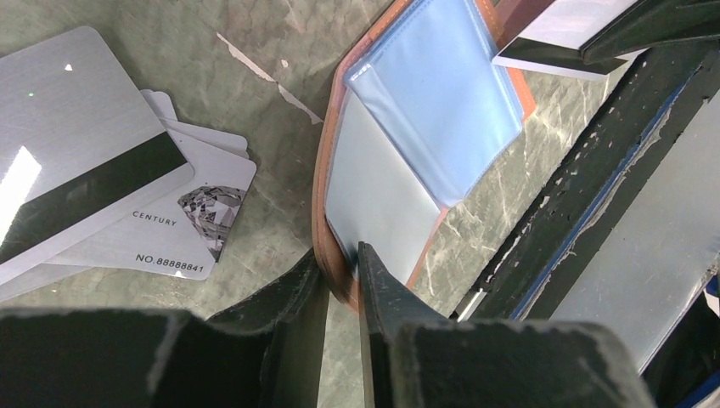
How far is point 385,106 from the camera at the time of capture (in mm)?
156

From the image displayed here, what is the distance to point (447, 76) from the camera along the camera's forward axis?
0.550ft

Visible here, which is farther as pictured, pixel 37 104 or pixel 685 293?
pixel 685 293

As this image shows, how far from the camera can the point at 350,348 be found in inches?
8.67

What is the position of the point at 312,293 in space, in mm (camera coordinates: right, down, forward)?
(-12, 22, 93)

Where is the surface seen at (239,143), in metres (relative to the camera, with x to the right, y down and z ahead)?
(-0.046, -0.024, 0.140)

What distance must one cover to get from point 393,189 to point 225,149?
0.247 ft

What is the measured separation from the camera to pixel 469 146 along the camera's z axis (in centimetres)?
18.9

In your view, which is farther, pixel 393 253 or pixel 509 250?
pixel 509 250

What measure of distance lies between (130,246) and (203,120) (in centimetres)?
5.3

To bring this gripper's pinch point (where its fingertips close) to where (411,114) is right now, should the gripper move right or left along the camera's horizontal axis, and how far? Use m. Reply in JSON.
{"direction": "right", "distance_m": 0.029}

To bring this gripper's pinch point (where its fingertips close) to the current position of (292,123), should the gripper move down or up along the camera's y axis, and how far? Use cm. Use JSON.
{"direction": "up", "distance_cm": 5.1}

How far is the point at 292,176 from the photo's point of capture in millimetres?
160

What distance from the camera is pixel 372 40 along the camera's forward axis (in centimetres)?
15.2

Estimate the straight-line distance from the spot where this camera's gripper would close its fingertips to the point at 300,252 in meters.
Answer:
0.035

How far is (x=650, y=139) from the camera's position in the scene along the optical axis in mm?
303

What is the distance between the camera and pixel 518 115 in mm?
203

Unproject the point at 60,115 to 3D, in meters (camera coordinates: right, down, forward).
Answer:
(-0.089, -0.027, 0.108)

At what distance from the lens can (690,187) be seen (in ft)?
1.295

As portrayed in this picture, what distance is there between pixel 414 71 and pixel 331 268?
91 mm

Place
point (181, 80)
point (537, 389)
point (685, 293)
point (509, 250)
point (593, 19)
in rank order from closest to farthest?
1. point (537, 389)
2. point (181, 80)
3. point (593, 19)
4. point (509, 250)
5. point (685, 293)

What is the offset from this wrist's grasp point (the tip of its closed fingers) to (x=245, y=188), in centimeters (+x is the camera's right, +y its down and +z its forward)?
(-3.9, -2.5, -0.4)

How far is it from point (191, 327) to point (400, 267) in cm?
15.9

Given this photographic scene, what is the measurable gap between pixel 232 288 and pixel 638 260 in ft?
1.416

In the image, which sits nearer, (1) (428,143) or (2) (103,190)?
(2) (103,190)

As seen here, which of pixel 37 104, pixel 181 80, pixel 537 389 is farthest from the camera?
pixel 181 80

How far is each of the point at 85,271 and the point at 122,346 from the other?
5.05 inches
